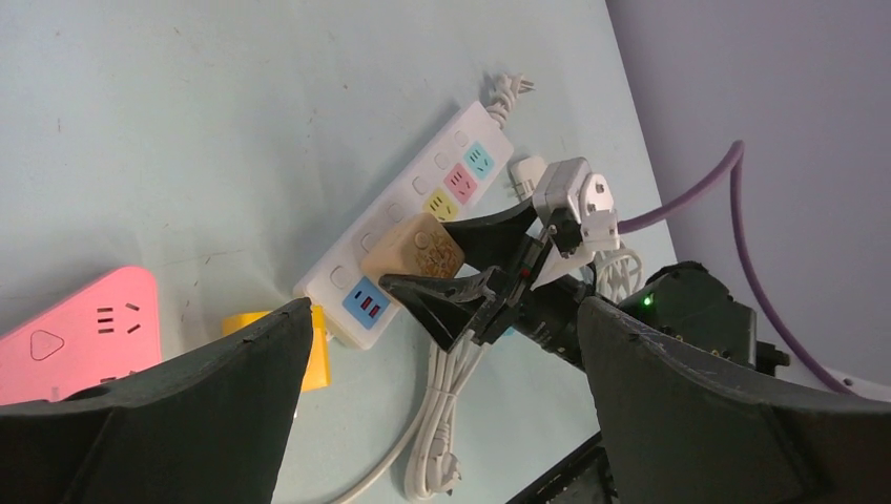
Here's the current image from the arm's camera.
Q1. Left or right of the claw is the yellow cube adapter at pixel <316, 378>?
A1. left

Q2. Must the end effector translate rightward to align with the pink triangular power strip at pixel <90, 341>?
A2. no

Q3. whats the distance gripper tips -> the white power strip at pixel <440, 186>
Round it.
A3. 0.32 meters

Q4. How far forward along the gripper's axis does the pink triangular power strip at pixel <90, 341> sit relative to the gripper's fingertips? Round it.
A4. 0.05 meters

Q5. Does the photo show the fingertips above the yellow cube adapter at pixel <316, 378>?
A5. yes

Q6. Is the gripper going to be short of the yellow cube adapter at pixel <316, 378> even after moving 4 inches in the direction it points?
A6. no

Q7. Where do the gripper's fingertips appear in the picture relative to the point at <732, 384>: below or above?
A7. above

